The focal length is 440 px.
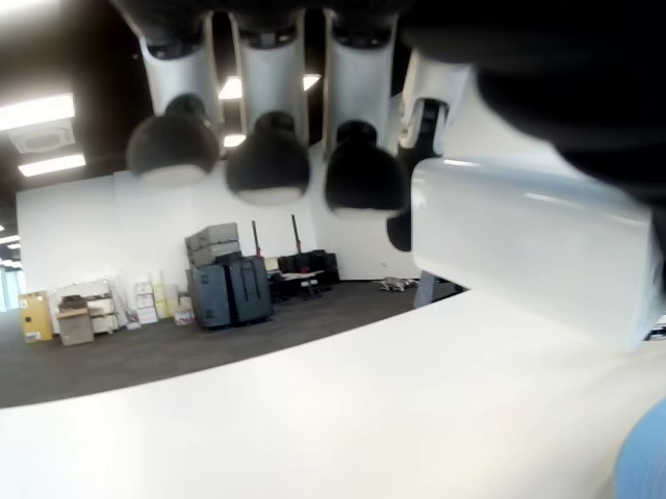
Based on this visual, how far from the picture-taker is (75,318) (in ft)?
13.879

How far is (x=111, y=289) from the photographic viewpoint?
484.5 cm

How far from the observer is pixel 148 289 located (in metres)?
5.092

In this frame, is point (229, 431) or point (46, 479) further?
point (229, 431)

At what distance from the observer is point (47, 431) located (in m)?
0.316

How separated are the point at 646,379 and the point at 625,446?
14.1 centimetres

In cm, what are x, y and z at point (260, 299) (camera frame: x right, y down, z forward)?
(-74.4, 44.2, 456.1)

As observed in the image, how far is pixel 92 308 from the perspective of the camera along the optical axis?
4.537 m

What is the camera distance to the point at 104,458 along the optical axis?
10.39 inches

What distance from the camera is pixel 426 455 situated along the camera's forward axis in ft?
0.750

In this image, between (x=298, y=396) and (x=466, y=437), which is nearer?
(x=466, y=437)

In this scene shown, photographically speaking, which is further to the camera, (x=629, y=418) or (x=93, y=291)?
(x=93, y=291)

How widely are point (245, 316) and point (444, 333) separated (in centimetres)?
411.2

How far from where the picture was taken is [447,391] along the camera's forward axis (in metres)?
0.329

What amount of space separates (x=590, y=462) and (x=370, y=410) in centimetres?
18.5

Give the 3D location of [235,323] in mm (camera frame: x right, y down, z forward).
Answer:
(-1005, 693, 4487)

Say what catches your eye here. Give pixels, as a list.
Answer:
- charger (531,244)

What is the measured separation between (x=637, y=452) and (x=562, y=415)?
103 mm
